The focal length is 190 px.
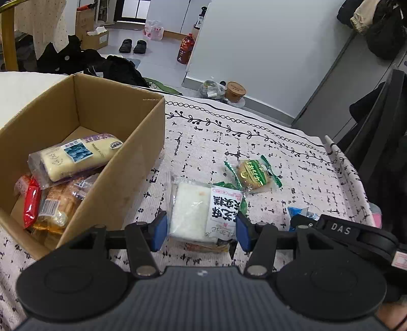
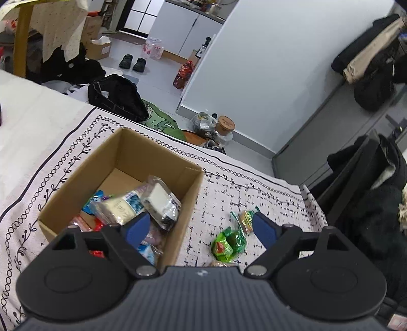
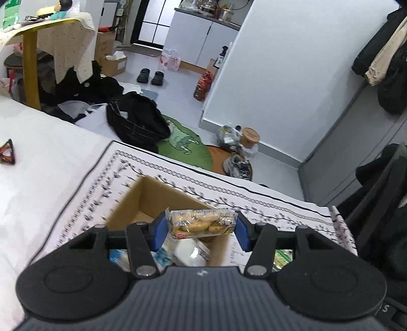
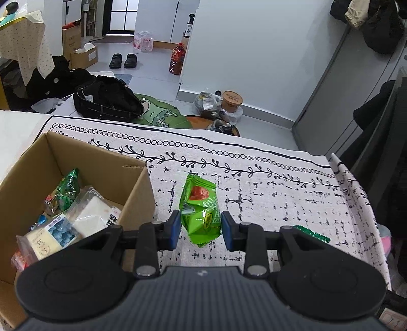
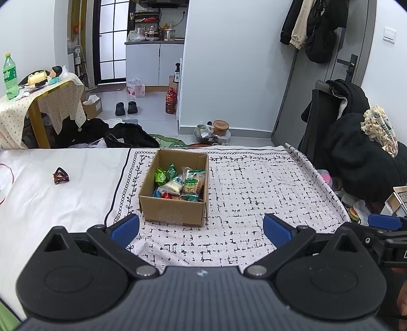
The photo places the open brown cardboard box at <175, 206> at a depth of 15.8 inches.
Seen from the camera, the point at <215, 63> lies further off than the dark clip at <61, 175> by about 31.1 inches.
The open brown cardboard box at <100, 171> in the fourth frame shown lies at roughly 7.4 inches from the camera.
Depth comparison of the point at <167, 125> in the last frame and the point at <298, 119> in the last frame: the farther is the point at <167, 125> in the last frame.
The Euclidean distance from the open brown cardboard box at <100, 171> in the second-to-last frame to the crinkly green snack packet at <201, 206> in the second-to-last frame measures 5.0 inches.
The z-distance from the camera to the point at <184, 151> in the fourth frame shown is 12.1 inches.
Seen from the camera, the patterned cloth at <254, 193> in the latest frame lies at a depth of 22.2 inches.
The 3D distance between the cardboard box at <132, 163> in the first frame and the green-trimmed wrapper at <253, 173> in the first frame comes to 6.6 inches.
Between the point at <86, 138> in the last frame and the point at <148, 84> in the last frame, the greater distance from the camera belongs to the point at <148, 84> in the last frame.
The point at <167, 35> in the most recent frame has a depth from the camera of 79.9 inches.
